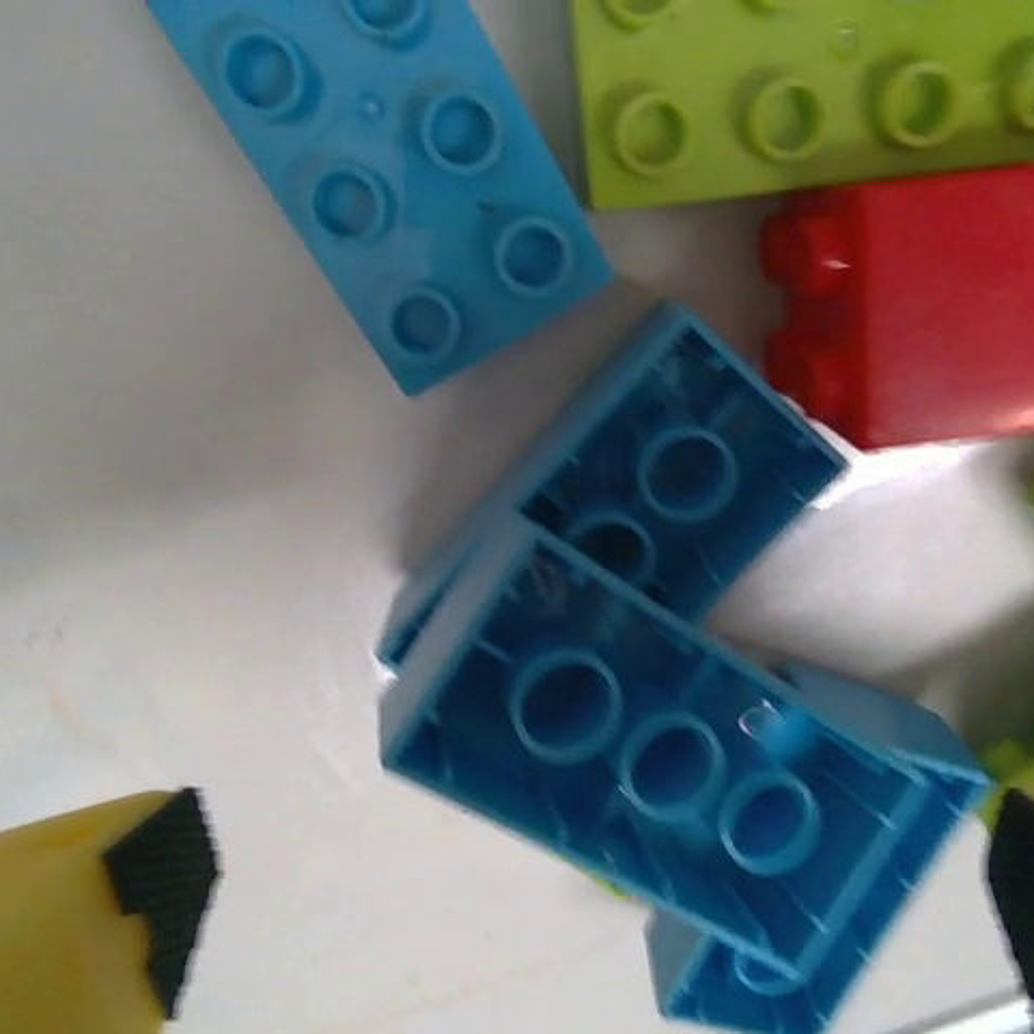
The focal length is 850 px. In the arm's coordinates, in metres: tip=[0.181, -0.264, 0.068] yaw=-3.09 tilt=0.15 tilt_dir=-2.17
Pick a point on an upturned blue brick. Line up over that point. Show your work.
Upturned blue brick: pixel (677, 787)
Spot straight below the gripper: (586, 775)
Offset right in the picture ≈ 0.011 m
Offset up in the picture ≈ -0.003 m
Picture right, in the arm's axes = (cos(yaw), sin(yaw)) = (cos(-3.09), sin(-3.09)) = (-0.999, -0.052)
Picture up, in the arm's axes = (-sin(yaw), cos(yaw)) = (0.052, -0.999)
Move = offset right * picture right + offset up * picture up = 0.011 * (-0.999, -0.052) + (-0.003) * (0.052, -0.999) = (-0.011, 0.002) m
Target = tip + move = (0.181, -0.264) + (-0.011, 0.002) = (0.170, -0.262) m
Distance to move = sqrt((-0.011)^2 + 0.002^2) = 0.011 m
Lined up already (within 0.02 m)? 0.011 < 0.02, so yes
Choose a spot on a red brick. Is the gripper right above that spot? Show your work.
Red brick: pixel (989, 302)
Spot straight below the gripper: (586, 775)
Offset right in the picture ≈ 0.050 m
Offset up in the picture ≈ 0.054 m
Picture right, in the arm's axes = (cos(yaw), sin(yaw)) = (cos(-3.09), sin(-3.09)) = (-0.999, -0.052)
Picture up, in the arm's axes = (-sin(yaw), cos(yaw)) = (0.052, -0.999)
Move = offset right * picture right + offset up * picture up = 0.050 * (-0.999, -0.052) + 0.054 * (0.052, -0.999) = (-0.047, -0.057) m
Target = tip + move = (0.181, -0.264) + (-0.047, -0.057) = (0.134, -0.321) m
Distance to move = sqrt((-0.047)^2 + (-0.057)^2) = 0.074 m
Lined up (within 0.02 m)? 0.074 >= 0.02, so no
